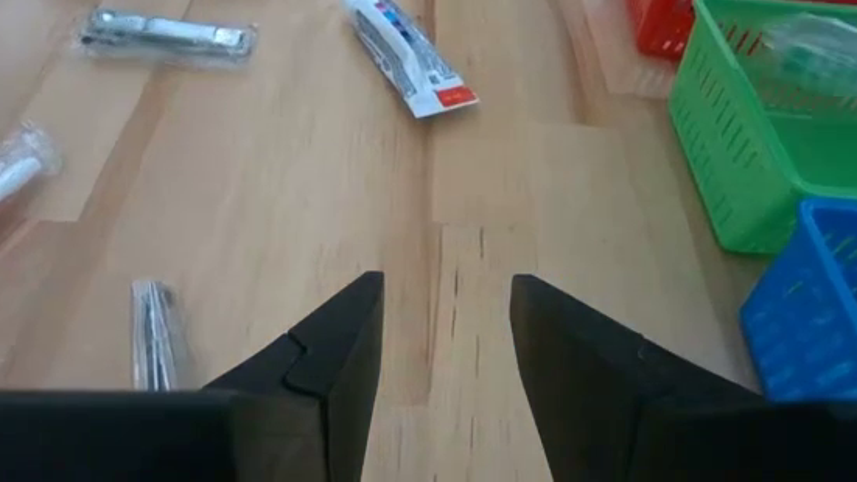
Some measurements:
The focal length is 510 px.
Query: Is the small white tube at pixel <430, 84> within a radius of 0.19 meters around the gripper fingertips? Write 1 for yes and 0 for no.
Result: 1
